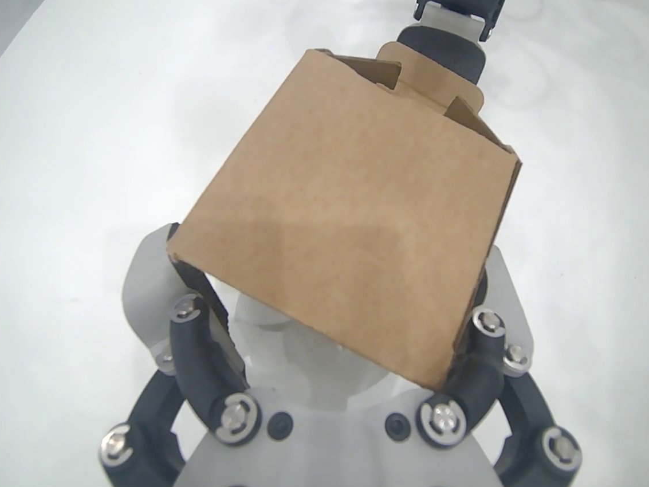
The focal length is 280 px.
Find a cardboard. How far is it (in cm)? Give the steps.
Position in the image: (357, 206)
Endpoints: (248, 131), (486, 254)
Size in the image = sqrt((486 - 248)^2 + (254 - 131)^2) = 268 px
Physical size: about 8.1 cm
Distance = focal length * physical size / size in the image = 280 * 8.1 / 268 = 8.5 cm
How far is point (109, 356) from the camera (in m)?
0.128
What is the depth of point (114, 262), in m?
0.140
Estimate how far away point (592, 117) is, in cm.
20.7
